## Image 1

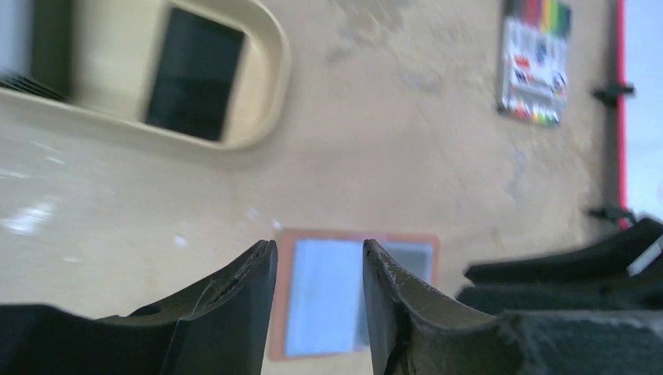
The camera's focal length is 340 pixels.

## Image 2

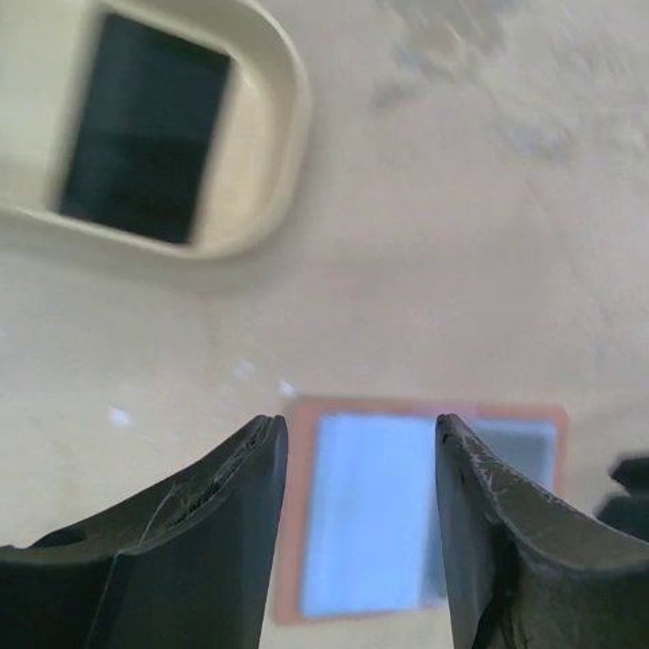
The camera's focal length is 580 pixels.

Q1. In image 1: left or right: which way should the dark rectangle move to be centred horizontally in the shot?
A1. right

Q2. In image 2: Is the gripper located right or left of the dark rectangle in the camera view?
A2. right

